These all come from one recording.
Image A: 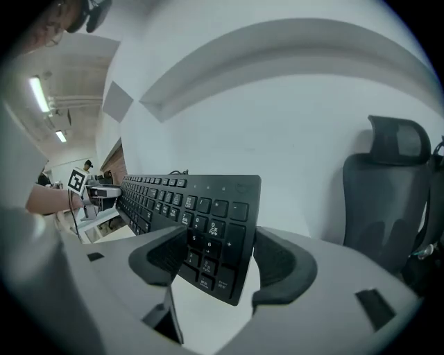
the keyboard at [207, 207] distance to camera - 10.4 cm
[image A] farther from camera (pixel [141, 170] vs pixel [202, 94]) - Pixel [141, 170]
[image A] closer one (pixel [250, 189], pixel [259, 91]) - Pixel [250, 189]
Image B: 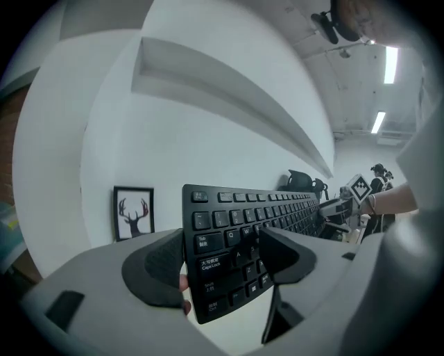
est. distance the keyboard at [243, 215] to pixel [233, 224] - 1.4 cm
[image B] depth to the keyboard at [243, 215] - 10.4 cm
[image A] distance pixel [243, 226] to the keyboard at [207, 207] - 4.0 cm
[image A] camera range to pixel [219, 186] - 10.7 cm
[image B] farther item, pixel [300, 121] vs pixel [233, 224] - Pixel [300, 121]
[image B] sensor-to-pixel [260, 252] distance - 8.8 cm
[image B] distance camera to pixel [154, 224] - 34.4 cm
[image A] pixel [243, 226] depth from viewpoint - 9.0 cm
